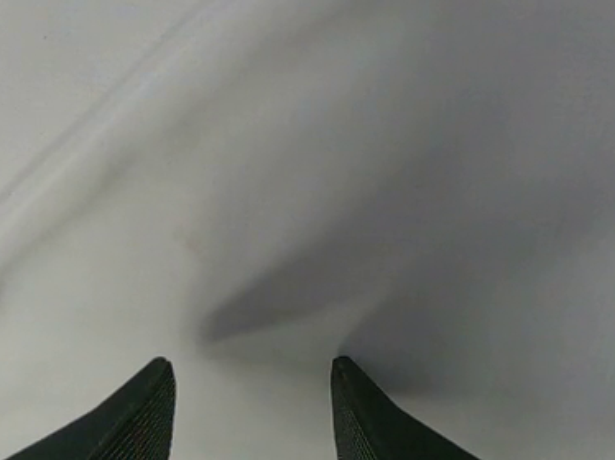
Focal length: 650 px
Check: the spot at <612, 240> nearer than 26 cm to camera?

yep

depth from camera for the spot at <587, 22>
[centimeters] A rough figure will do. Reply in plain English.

The spot at <587, 22> is at a depth of 10 cm.

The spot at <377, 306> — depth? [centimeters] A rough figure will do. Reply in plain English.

From the lens, the spot at <377, 306> is about 14 cm away.

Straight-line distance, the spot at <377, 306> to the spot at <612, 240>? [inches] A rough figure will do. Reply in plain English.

The segment joining the spot at <377, 306> and the spot at <612, 240> has a length of 2 in.

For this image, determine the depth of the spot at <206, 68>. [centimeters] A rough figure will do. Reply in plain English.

The spot at <206, 68> lies at roughly 13 cm from the camera.

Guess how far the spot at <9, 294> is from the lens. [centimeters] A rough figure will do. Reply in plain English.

The distance between the lens and the spot at <9, 294> is 17 cm.

